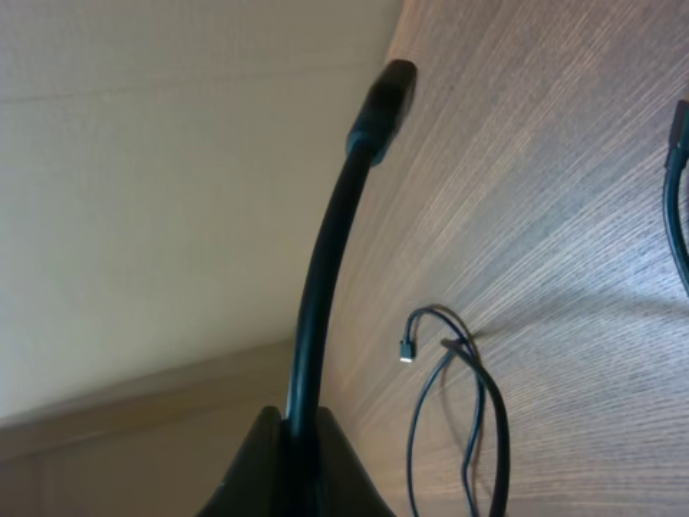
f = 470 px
point x=227, y=417 depth from viewpoint - 1.045 m
point x=118, y=467 to point x=630, y=473 depth separation - 0.674 m
measured distance point x=586, y=333 to point x=118, y=467 - 1.007 m
point-to-point distance point x=630, y=473–point x=619, y=75 - 0.224 m
point x=619, y=75 distance to camera - 0.241 m
point x=180, y=260 z distance from camera - 0.641 m
point x=586, y=333 z-depth - 0.297 m
3D dist point x=180, y=260 to point x=573, y=460 - 0.515 m
